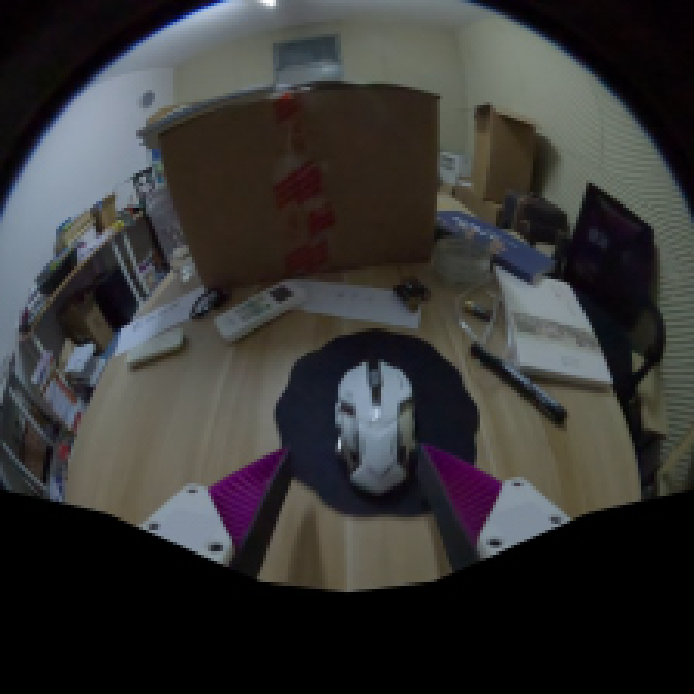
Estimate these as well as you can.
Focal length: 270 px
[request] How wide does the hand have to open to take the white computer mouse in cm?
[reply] Approx. 6.1 cm.
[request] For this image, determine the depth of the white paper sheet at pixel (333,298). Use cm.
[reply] Approx. 39.3 cm.
